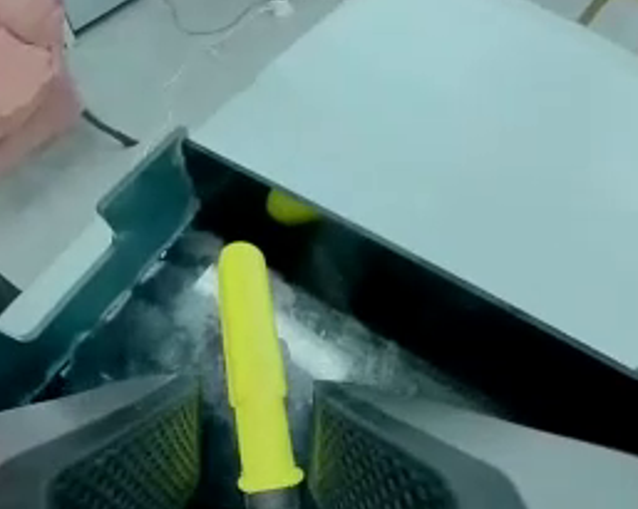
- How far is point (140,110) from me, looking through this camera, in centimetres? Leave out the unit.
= 126.5
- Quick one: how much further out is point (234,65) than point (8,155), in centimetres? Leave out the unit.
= 58.3
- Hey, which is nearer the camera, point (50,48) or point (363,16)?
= point (363,16)
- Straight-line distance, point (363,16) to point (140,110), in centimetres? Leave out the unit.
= 129.1
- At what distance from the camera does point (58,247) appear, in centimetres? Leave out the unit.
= 97.8
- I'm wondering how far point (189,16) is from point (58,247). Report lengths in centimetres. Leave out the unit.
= 133.4
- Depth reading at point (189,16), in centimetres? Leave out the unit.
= 157.1
